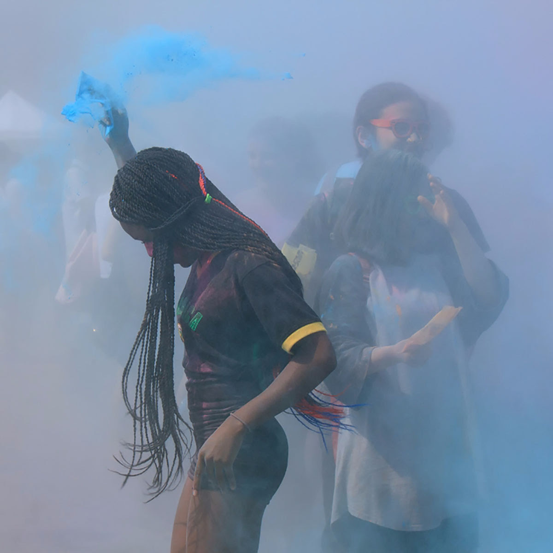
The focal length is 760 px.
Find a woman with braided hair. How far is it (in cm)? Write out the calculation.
Position in the image: (220, 352)
Endpoints: (187, 155), (242, 551)
Size in pixels = sqrt((242 - 187)^2 + (551 - 155)^2) = 400 px
Actual size ≈ 79.8 cm
Depth = focal length * actual size / size in pixels = 760 * 79.8 / 400 = 151.6 cm
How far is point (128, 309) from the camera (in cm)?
199.4
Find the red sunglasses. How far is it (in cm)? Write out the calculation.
Position in the image: (403, 127)
Endpoints: (369, 121), (429, 130)
Size in pixels = sqrt((429 - 369)^2 + (130 - 121)^2) = 61 px
Actual size ≈ 14.9 cm
Depth = focal length * actual size / size in pixels = 760 * 14.9 / 61 = 185.6 cm
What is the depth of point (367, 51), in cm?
188.6
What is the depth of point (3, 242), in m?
2.045
